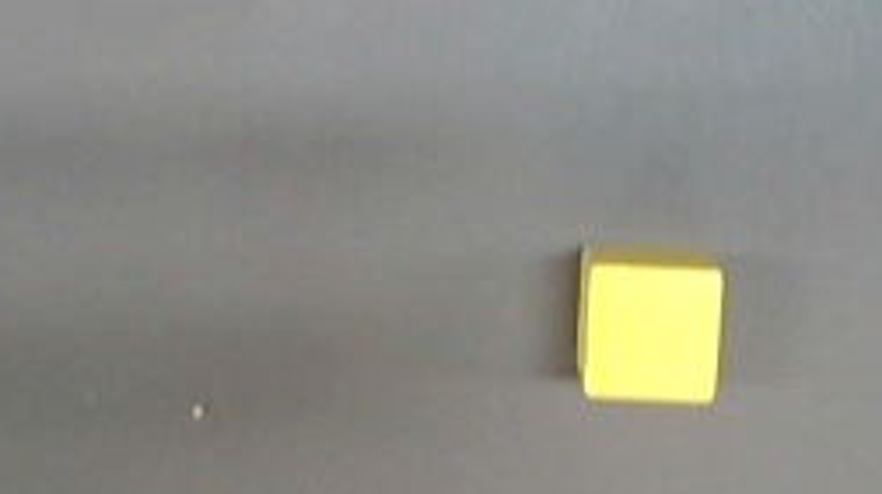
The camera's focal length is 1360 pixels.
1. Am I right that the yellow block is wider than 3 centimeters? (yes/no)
Yes
